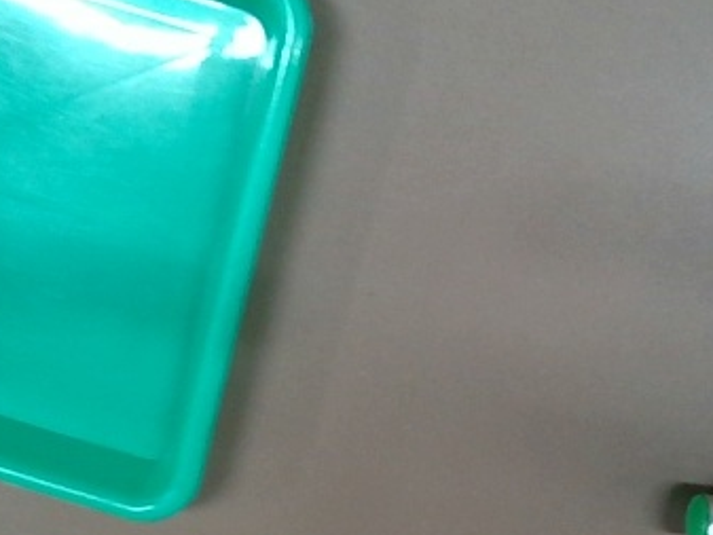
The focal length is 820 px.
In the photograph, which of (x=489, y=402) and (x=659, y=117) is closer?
(x=659, y=117)

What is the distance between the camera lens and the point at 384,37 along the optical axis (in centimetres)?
34.8

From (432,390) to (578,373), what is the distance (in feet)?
0.219

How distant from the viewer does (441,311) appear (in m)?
0.367

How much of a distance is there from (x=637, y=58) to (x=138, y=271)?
0.235 meters

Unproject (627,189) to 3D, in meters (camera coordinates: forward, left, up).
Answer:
(0.349, -0.115, 0.033)

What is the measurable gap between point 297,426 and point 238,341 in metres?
0.049

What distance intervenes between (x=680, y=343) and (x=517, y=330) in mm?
73

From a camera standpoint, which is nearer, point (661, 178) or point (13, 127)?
point (661, 178)

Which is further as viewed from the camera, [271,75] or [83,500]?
[83,500]

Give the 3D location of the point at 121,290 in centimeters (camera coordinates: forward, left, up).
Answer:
(38.0, 10.8, -1.1)

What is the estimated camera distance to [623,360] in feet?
1.192

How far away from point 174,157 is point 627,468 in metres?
0.250

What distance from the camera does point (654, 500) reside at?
0.375 metres

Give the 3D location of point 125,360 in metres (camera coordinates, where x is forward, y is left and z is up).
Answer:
(0.387, 0.108, -0.044)

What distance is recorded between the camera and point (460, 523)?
386mm

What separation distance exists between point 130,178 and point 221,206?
4.2cm

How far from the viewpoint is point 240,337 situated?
37.9 centimetres

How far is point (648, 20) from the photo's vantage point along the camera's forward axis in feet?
1.102

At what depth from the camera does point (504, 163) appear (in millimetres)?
352

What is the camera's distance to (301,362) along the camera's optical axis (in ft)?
1.242
